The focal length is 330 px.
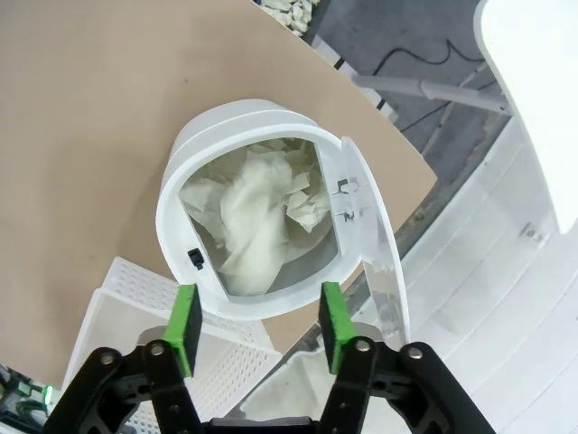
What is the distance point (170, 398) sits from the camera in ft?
0.247

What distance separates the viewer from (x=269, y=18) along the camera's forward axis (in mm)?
253

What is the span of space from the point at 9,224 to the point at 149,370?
321 mm

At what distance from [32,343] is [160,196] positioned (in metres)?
0.377

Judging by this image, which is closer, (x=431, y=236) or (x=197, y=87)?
(x=197, y=87)

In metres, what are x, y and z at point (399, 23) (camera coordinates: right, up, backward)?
(0.444, 0.812, -1.101)

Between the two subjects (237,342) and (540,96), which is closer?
(237,342)

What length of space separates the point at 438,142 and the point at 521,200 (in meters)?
0.479

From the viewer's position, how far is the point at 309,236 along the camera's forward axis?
272 millimetres

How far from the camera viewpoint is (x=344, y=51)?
110.6cm

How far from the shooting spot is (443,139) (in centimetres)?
141.7

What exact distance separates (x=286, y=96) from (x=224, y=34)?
0.082m

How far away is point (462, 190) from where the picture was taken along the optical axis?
4.910 feet

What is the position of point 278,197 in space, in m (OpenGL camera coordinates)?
(-0.008, 0.020, -0.231)

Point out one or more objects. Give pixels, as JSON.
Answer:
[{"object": "lid", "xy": [374, 263]}]

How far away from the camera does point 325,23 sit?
1.039 meters

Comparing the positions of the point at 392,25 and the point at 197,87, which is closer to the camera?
the point at 197,87

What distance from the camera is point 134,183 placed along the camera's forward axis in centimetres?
29.0
